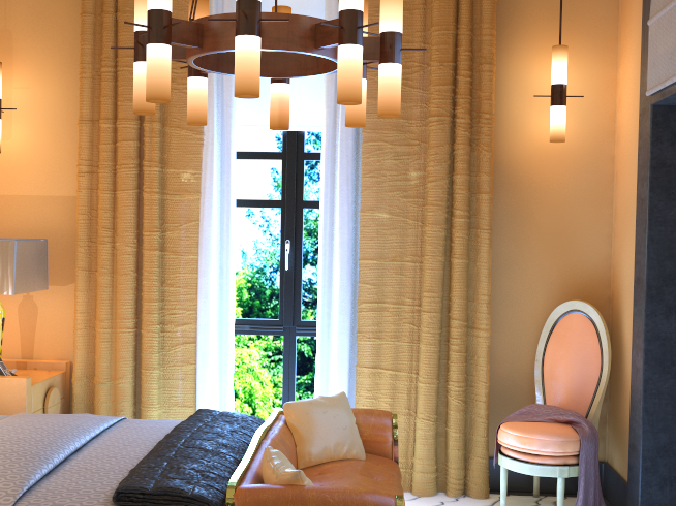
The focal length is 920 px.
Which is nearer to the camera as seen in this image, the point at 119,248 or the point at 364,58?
the point at 364,58

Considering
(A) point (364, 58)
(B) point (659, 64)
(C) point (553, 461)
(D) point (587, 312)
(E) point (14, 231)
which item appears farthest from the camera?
(E) point (14, 231)

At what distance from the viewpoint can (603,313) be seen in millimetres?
5377

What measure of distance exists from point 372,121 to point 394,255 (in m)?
0.78

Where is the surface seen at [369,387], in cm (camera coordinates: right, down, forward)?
(18, 78, 531)

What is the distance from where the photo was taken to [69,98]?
217 inches

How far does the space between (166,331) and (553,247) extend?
2.32m

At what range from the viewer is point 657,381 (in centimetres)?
457

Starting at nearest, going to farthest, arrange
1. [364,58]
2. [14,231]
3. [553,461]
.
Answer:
[364,58] → [553,461] → [14,231]

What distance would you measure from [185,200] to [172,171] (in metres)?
0.19

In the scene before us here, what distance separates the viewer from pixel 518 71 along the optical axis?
17.6ft

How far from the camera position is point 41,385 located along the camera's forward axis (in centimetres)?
506

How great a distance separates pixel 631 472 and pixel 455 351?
43.9 inches

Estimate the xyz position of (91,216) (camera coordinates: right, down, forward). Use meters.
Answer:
(-1.45, -0.22, 5.35)

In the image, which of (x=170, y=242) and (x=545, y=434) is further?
(x=170, y=242)

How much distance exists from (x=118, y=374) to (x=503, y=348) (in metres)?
2.26

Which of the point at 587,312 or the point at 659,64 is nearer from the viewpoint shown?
the point at 659,64

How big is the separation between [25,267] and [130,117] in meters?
1.05

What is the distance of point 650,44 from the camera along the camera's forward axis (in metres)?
4.53

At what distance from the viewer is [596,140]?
536 cm

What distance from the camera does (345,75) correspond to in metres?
3.16

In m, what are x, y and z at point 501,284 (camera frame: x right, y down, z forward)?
(0.96, 0.19, 5.40)

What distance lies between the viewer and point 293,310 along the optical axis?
5701 mm
